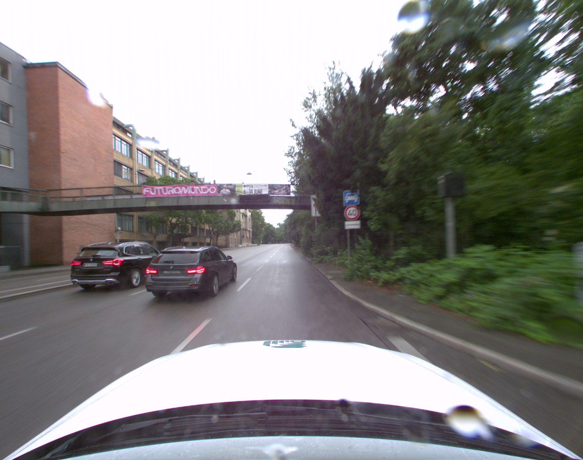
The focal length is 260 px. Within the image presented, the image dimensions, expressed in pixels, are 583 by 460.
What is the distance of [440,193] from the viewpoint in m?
6.89

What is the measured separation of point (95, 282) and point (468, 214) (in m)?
11.3

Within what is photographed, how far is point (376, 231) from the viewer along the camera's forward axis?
11.3 metres

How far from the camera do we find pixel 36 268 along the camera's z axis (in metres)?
21.9

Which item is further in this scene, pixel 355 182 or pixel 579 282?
pixel 355 182

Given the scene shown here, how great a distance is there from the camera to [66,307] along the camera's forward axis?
20.6 ft

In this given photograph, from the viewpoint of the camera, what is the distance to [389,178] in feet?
27.4

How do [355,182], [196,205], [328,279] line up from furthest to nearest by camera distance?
[196,205]
[355,182]
[328,279]

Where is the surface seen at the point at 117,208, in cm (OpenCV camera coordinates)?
(-1411, -169, 2058)

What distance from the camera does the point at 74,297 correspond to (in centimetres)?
735

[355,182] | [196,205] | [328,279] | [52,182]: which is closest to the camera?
[328,279]

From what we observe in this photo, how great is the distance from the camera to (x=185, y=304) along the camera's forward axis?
6145 mm

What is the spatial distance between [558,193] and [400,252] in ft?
12.2

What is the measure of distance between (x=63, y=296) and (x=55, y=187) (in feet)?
76.5

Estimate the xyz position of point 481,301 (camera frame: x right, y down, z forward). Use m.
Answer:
(3.50, 1.32, 4.89)

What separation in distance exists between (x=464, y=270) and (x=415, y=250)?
2354mm

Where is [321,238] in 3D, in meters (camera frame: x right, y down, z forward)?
(1.96, 0.61, 17.47)

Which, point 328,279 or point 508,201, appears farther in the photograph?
point 328,279

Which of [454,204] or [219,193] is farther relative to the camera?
[219,193]

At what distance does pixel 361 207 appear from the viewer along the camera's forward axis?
10.7m

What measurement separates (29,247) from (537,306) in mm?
34941

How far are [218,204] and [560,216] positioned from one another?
19386 millimetres

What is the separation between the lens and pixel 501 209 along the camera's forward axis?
7226 millimetres
